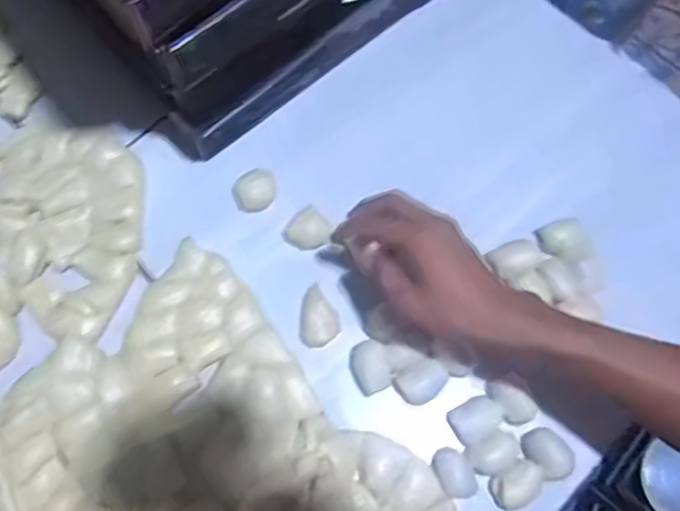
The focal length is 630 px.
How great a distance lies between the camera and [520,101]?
2.286 feet

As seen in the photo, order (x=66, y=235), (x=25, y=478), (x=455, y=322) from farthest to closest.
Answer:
(x=66, y=235) > (x=25, y=478) > (x=455, y=322)

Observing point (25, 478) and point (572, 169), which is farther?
point (572, 169)

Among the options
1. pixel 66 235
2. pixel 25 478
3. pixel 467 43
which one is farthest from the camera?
pixel 467 43

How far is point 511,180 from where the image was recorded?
28.37 inches

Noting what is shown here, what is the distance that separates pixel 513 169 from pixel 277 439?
0.41 metres

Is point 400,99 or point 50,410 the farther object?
point 400,99

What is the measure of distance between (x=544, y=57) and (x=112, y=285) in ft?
1.64

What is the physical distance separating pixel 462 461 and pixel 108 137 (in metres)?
0.43

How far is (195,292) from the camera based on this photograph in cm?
55.4

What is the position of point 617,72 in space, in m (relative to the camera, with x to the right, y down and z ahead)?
(0.280, -0.188, 0.644)

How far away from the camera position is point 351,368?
1.788 ft

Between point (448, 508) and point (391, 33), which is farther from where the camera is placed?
point (391, 33)

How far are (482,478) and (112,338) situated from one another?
1.087 feet

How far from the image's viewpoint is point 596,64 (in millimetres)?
652

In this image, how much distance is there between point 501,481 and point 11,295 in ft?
1.46

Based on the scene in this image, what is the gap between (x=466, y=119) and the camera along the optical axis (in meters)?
0.72

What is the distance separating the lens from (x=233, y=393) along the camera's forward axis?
20.49 inches

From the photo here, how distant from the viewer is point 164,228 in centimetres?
57.5

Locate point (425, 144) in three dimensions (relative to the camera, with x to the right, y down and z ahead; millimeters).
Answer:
(98, -131, 734)

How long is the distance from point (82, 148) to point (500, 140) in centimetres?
44.9

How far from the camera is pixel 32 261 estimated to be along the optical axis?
1.801 ft

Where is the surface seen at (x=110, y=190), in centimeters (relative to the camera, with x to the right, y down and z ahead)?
(-21.6, -6.2, 57.4)
